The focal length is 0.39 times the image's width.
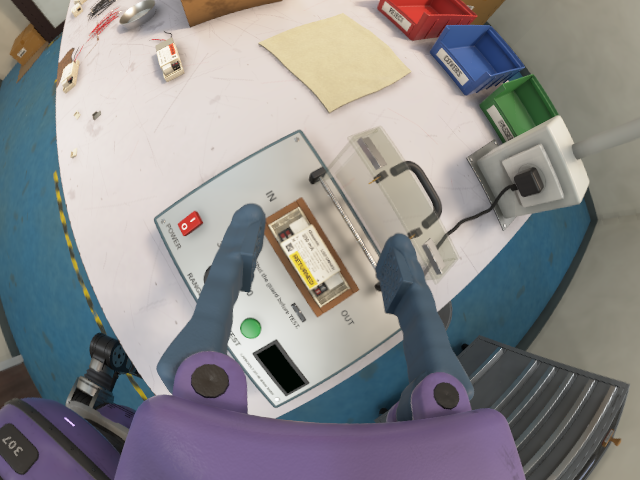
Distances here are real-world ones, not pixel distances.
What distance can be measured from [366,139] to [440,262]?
0.332 feet

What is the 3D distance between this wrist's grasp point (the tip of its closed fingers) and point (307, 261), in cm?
9.3

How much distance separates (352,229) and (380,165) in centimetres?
9.5

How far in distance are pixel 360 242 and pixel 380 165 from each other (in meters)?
0.100

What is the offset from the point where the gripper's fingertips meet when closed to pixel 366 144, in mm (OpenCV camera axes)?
(29, -65, 20)

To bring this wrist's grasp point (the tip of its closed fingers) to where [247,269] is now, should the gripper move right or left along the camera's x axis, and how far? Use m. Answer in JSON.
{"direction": "left", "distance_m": 0.032}

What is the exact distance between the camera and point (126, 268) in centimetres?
28.6

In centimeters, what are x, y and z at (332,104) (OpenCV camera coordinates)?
(1.9, -20.4, 33.7)

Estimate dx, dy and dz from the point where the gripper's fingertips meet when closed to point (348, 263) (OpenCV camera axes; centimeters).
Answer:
(2.7, 2.3, 12.2)

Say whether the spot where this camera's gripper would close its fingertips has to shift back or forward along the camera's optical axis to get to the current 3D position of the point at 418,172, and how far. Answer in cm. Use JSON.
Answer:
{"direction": "forward", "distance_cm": 6.2}

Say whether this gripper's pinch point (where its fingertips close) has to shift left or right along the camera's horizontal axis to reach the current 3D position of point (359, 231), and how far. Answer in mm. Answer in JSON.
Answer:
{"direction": "right", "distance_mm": 39}

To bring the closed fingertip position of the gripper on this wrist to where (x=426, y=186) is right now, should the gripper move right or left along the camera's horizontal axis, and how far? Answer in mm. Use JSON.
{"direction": "right", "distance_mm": 89}

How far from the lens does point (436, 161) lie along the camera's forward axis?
1.181 ft

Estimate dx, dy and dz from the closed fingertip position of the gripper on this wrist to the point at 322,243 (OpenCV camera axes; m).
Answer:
(0.000, 0.002, 0.093)

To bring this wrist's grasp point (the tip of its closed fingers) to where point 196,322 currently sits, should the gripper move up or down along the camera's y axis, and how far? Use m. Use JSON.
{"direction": "down", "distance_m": 0.022}

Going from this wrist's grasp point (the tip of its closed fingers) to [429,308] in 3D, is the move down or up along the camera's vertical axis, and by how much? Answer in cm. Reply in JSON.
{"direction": "down", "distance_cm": 2.7}

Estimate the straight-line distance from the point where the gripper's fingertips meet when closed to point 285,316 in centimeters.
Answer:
13.9

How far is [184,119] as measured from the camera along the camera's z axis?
31.1cm

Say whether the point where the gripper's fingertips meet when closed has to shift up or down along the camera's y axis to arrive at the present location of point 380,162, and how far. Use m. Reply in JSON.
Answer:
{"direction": "up", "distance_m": 0.055}

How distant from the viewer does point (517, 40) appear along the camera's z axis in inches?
49.09
